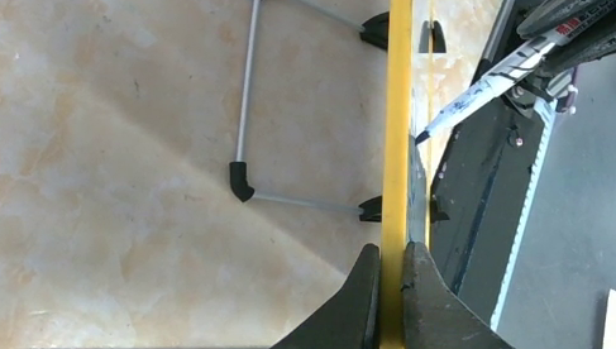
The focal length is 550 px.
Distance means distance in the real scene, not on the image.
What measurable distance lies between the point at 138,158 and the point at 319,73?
14.7 cm

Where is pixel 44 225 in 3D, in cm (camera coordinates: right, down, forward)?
(-12.8, 2.6, 29.2)

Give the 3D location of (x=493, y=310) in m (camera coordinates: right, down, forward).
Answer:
(0.171, 0.126, 0.482)

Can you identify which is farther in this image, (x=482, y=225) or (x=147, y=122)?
(x=482, y=225)

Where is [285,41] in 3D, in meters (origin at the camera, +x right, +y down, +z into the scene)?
(-0.014, -0.094, 0.393)

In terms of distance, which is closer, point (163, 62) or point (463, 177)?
point (163, 62)

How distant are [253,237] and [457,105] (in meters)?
0.186

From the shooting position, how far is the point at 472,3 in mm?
542

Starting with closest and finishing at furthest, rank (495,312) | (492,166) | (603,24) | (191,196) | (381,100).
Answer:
(603,24) < (191,196) < (381,100) < (495,312) < (492,166)

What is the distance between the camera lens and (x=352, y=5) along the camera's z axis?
437mm

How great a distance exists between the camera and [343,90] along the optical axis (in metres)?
0.416

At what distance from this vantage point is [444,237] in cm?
46.1

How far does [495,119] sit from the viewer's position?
1.739 ft

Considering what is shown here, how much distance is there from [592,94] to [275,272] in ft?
1.720

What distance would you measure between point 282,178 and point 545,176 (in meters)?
0.338

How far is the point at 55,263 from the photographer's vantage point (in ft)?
0.955

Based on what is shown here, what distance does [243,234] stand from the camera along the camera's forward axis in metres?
0.351

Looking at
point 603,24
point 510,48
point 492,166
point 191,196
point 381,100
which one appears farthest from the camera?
point 510,48

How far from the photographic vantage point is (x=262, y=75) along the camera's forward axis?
0.377 metres

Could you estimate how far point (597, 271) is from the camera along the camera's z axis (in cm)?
60.8

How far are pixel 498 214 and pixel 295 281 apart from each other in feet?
0.791

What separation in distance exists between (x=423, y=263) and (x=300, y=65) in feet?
0.963

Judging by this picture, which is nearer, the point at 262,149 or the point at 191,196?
the point at 191,196
